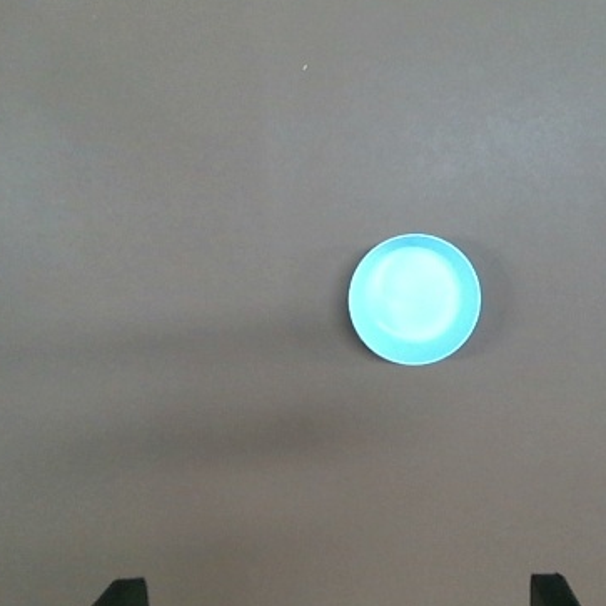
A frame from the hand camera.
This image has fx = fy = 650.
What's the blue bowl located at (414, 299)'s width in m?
0.124

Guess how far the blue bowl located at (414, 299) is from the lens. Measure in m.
0.616

